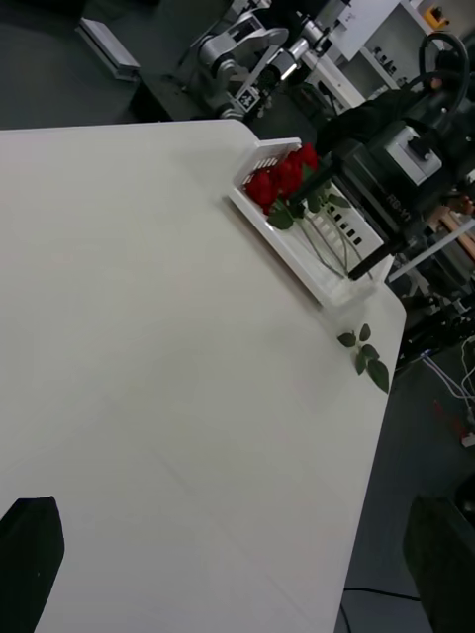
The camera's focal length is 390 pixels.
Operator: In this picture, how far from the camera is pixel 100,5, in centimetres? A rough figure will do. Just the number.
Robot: 275
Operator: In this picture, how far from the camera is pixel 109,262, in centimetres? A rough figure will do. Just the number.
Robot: 50
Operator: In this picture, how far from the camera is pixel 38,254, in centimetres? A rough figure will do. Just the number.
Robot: 44
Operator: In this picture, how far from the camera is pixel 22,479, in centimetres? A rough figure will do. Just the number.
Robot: 32
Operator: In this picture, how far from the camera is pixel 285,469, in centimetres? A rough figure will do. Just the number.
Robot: 50
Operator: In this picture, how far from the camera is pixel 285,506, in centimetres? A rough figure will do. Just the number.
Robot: 47
